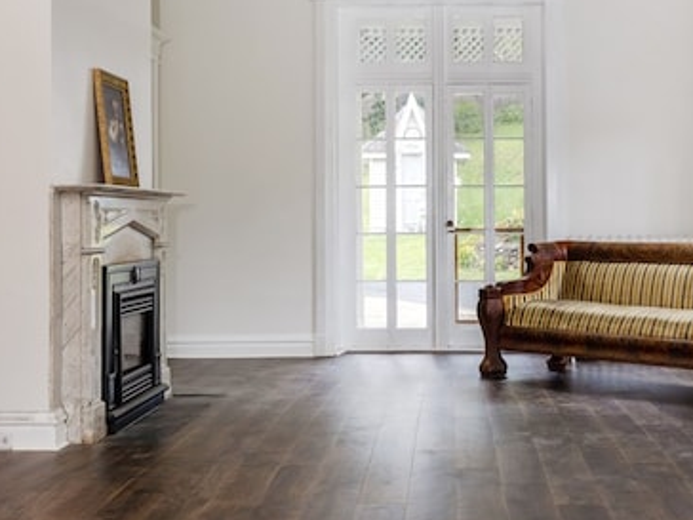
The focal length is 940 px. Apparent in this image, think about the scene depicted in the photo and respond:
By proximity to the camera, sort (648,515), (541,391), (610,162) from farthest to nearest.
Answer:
(610,162) → (541,391) → (648,515)

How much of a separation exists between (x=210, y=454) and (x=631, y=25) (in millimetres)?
4695

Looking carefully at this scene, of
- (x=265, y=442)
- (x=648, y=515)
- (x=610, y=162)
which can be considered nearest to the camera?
(x=648, y=515)

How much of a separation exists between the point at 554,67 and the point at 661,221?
143 cm

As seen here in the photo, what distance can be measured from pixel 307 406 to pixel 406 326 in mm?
2145

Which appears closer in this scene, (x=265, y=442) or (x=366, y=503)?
(x=366, y=503)

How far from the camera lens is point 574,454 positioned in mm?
4113

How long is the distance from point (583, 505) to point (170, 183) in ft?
15.6

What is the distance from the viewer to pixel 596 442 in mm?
4314

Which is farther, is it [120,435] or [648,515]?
[120,435]

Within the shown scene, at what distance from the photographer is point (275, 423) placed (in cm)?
490

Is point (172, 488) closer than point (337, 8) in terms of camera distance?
Yes

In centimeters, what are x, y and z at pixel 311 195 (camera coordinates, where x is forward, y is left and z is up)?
(720, 26, 49)

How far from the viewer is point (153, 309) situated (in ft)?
17.8

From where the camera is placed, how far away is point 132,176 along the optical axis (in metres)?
5.31

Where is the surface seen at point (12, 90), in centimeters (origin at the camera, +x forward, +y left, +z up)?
(445, 152, 78)

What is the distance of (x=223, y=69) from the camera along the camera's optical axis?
7.25 m

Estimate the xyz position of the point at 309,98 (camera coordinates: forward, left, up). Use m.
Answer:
(7.18, 0.28, 1.23)

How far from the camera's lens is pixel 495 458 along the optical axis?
4075mm

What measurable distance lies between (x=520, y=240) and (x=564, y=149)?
78 centimetres

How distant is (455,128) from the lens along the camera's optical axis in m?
7.19

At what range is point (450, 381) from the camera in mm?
6009

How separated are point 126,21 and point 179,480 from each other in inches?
107
